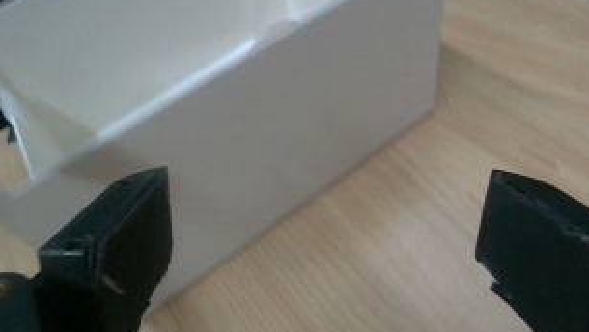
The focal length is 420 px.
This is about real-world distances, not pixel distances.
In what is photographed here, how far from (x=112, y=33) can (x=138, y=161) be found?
0.707 feet

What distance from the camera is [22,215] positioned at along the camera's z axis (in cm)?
18.5

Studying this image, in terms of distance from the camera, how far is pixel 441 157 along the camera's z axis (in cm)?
32.0

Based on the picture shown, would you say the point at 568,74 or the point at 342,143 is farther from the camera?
the point at 568,74

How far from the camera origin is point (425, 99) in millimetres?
331

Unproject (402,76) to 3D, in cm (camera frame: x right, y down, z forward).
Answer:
(7.5, -6.2, 29.4)

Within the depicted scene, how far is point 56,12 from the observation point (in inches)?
13.17

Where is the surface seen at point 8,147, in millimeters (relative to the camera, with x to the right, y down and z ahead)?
(-292, -19, 420)

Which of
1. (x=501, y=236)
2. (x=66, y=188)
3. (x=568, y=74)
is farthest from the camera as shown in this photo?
(x=568, y=74)

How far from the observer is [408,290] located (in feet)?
0.86

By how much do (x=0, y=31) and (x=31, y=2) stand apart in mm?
33

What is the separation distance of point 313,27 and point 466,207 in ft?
0.54

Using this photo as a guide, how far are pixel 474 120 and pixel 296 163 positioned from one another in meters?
0.15

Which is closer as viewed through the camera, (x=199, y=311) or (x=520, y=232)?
(x=520, y=232)

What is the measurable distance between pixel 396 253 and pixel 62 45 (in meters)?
0.32

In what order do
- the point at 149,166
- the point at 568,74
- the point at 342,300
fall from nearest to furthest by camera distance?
the point at 149,166 < the point at 342,300 < the point at 568,74

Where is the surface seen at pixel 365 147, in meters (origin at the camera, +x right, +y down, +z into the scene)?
(0.054, -0.014, 0.321)

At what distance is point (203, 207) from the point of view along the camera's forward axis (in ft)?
0.83

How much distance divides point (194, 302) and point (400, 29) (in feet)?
0.73

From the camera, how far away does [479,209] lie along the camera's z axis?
288 millimetres

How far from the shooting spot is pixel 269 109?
23.7 cm

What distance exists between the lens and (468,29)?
40.5cm

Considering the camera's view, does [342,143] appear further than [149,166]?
Yes
